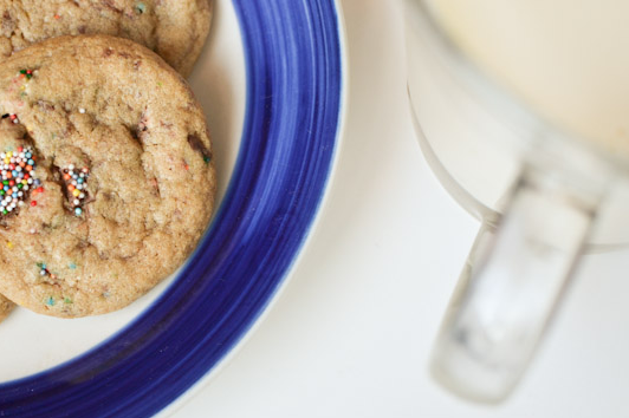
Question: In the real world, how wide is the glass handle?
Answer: About 1.9 cm, judging by the image.

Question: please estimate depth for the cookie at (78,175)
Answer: About 29.5 cm.

